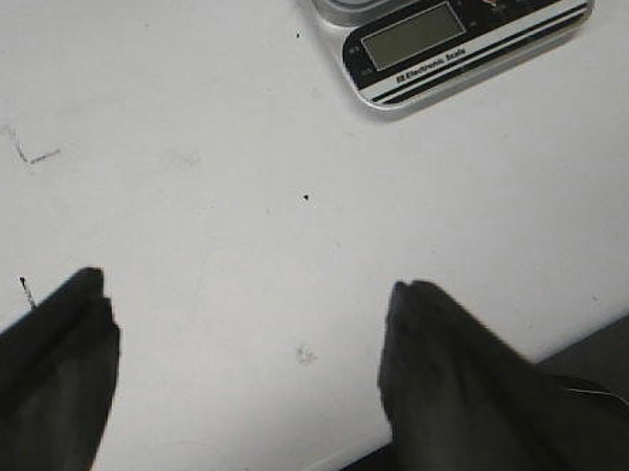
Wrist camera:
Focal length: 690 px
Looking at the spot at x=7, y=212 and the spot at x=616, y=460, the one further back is the spot at x=7, y=212.
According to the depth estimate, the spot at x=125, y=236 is 359 mm from the camera.
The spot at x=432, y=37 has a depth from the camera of 373 mm.
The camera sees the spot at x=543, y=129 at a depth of 387 mm.
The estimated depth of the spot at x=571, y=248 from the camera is 374 mm.
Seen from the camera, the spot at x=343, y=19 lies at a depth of 364 mm.
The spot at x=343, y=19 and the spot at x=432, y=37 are 50 mm apart.
